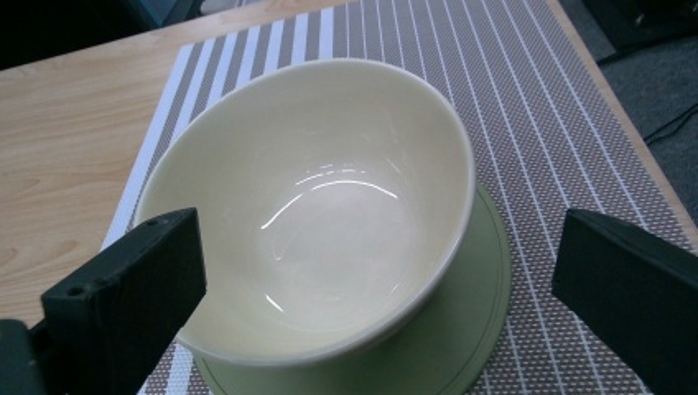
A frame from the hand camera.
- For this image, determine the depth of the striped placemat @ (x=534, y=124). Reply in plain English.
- From the lens, the striped placemat @ (x=534, y=124) is about 19.4 centimeters away.
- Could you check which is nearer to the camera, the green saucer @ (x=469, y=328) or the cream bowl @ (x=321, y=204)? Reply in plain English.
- Of the green saucer @ (x=469, y=328) and the cream bowl @ (x=321, y=204), nearest the camera position is the green saucer.
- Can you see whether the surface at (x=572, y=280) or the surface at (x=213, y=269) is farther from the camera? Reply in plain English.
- Checking the surface at (x=572, y=280) against the surface at (x=213, y=269), the farther from the camera turns out to be the surface at (x=213, y=269).
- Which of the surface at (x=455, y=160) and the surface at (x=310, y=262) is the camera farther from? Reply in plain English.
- Between the surface at (x=455, y=160) and the surface at (x=310, y=262), the more distant from the lens is the surface at (x=310, y=262).
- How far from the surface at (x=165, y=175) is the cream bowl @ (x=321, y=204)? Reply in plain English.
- The 3D distance between the cream bowl @ (x=321, y=204) and the surface at (x=165, y=175) comes to 7.2 centimeters.
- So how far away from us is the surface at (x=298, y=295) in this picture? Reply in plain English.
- In camera coordinates, the surface at (x=298, y=295) has a depth of 16.6 centimeters.
